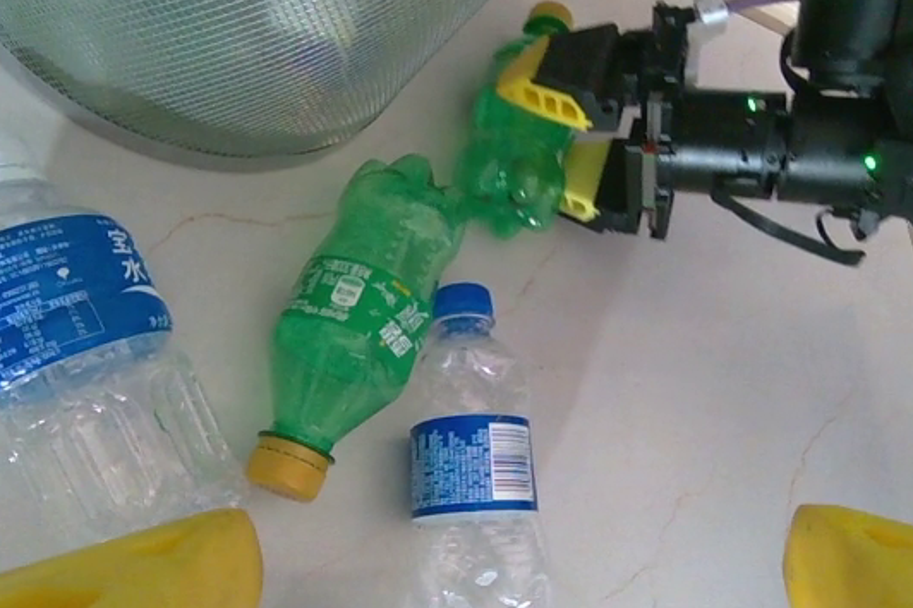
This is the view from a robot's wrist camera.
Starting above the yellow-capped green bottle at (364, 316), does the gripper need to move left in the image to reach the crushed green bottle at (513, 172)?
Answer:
no
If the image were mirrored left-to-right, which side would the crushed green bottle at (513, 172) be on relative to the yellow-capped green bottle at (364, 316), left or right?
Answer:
left
